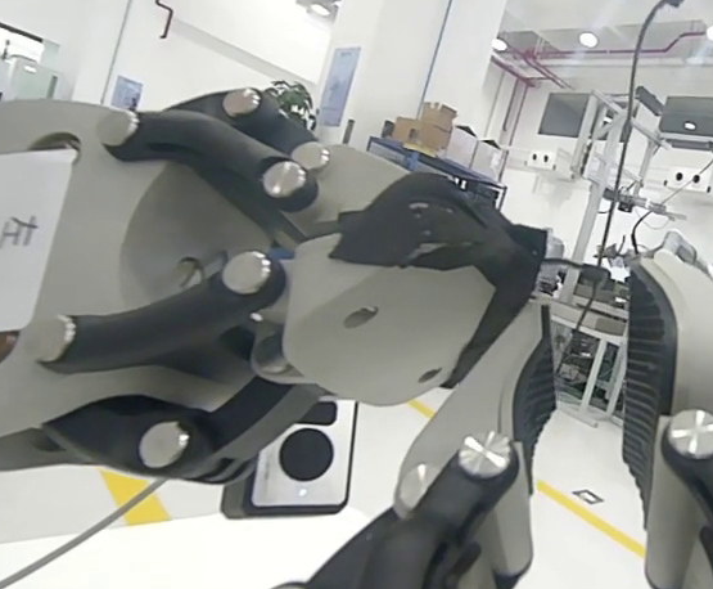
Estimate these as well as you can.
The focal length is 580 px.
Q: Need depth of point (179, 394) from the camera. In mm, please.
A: 133 millimeters
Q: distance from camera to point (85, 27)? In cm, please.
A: 883.9 centimeters
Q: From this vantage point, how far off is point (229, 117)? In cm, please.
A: 14.9 centimeters
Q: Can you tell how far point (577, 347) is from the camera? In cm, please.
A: 444.3 centimeters
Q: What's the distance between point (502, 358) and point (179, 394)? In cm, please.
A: 6.5 centimeters
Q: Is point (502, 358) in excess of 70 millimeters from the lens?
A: Yep
